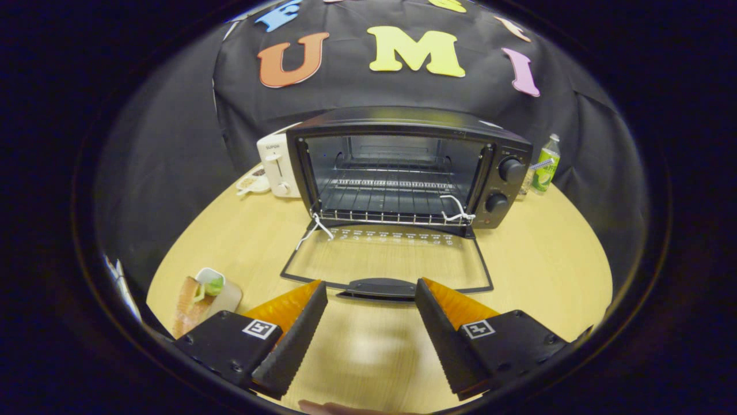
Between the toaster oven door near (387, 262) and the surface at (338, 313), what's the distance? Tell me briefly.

About 10.2 cm.

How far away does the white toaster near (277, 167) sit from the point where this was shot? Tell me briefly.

About 32.0 cm.

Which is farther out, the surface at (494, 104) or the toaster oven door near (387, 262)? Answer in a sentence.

The surface at (494, 104) is deeper.

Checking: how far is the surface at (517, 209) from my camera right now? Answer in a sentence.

It's 32.7 cm away.

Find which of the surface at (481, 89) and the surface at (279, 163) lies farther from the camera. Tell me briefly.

The surface at (481, 89), by depth.

